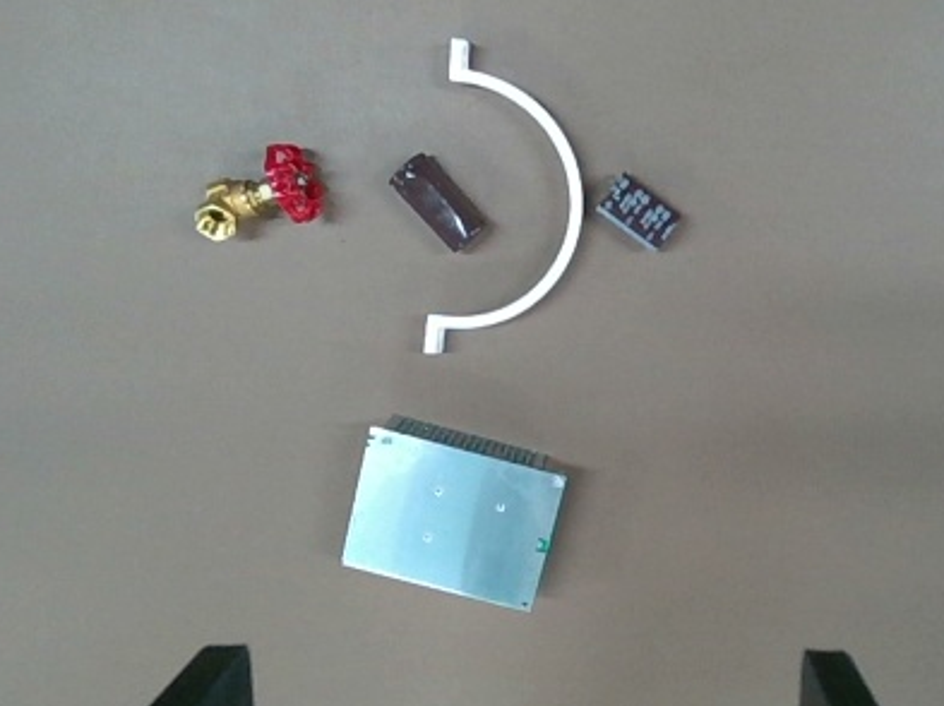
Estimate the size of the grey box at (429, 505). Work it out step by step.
True size: about 13.1 cm
Endpoints: (358, 487), (554, 537)
Size in pixels = sqrt((554 - 358)^2 + (537 - 487)^2) = 202 px
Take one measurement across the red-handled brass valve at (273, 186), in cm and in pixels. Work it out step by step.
True size: about 7.3 cm
Endpoints: (204, 201), (317, 177)
Size in pixels = sqrt((317 - 204)^2 + (201 - 177)^2) = 116 px
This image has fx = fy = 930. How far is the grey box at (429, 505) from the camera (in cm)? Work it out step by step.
Depth = focal length * true size / size in pixels = 930 * 13.1 / 202 = 60.3 cm
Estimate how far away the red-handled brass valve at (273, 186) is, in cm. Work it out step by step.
Depth = focal length * true size / size in pixels = 930 * 7.3 / 116 = 58.5 cm
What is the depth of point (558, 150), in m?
0.577
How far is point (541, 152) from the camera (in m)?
0.600
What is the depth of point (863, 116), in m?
0.591
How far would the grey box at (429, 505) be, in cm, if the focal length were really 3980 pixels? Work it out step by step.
Depth = focal length * true size / size in pixels = 3980 * 13.1 / 202 = 258.1 cm
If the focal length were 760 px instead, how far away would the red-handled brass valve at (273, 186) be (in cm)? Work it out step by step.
Depth = focal length * true size / size in pixels = 760 * 7.3 / 116 = 47.8 cm
